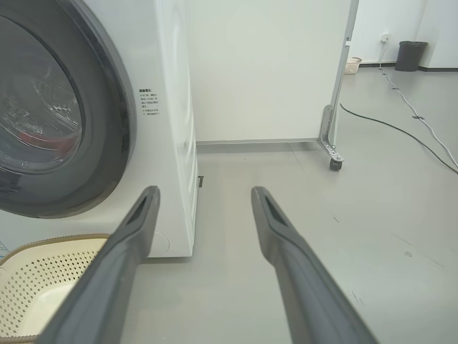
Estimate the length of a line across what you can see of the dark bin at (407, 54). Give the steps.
Actual size ≈ 21.8 cm
Opposite edges: (398, 53), (421, 58)
Apparent size = √((421 - 398)² + (58 - 53)²) = 24 px
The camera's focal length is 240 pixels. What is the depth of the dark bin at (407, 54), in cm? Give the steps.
Distance = focal length × actual size / apparent size = 240 × 21.8 / 24 = 218.0 cm
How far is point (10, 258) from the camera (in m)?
0.501
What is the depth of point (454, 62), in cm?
220.8
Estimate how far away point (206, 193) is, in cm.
86.9
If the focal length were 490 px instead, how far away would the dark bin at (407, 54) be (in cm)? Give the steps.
Distance = focal length × actual size / apparent size = 490 × 21.8 / 24 = 445.1 cm
